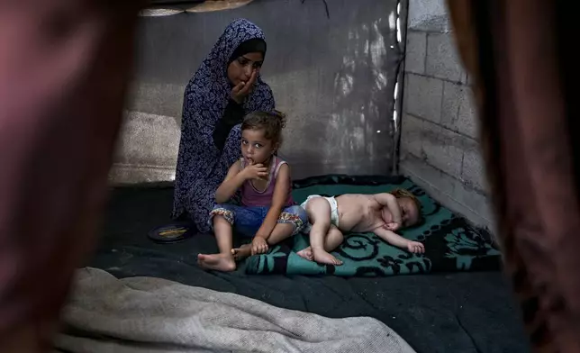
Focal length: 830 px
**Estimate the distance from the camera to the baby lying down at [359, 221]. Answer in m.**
The z-distance from the camera to the baby lying down at [359, 221] is 4.41 m.

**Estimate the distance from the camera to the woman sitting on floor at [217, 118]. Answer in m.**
The z-distance from the camera to the woman sitting on floor at [217, 118] is 4.60 m.

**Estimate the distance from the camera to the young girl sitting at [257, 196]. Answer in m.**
The z-distance from the camera to the young girl sitting at [257, 196] is 4.37 m.

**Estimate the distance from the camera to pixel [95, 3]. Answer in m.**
The z-distance from the camera to pixel [95, 3] is 1.77 m.

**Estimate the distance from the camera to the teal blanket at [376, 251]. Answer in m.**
The z-distance from the camera to the teal blanket at [376, 251] is 4.16 m.

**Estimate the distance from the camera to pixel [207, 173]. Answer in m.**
The z-distance from the camera to pixel [207, 173] is 4.63 m.

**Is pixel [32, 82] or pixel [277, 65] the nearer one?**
Between pixel [32, 82] and pixel [277, 65], the one more in the foreground is pixel [32, 82].

